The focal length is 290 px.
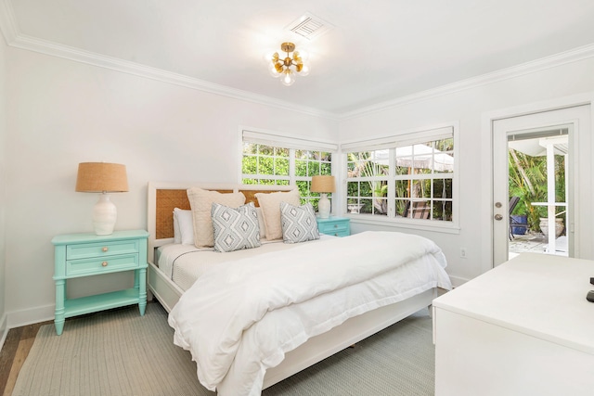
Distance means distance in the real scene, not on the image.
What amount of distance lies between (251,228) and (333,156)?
2.63 meters

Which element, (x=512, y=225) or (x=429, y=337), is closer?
(x=429, y=337)

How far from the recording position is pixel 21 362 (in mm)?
1923

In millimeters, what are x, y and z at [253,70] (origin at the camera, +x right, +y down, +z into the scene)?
(-447, -1328, 3014)

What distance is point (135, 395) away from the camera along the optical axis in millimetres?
1614

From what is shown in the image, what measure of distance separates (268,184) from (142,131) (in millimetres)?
1667

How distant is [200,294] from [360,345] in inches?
50.0

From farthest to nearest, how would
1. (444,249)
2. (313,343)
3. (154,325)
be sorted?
(444,249) → (154,325) → (313,343)

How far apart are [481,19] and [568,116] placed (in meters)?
1.43

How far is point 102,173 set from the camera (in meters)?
2.44

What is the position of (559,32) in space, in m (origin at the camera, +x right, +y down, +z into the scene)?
(2.10, -1.32, 2.32)

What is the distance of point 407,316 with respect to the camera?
8.21 feet

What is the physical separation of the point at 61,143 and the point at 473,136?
164 inches

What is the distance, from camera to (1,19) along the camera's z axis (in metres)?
2.10

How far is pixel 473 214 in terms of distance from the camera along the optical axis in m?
3.30

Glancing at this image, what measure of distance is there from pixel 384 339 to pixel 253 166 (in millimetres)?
2586

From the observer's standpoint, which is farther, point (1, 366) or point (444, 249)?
point (444, 249)

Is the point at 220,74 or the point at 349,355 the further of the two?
the point at 220,74

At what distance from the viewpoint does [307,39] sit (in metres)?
2.41

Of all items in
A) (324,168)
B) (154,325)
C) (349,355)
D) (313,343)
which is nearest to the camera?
(313,343)

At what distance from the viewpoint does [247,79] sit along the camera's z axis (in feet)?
10.7

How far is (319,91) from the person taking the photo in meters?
3.65

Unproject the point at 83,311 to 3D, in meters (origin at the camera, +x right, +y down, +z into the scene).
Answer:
(-1.75, 0.92, 2.37)
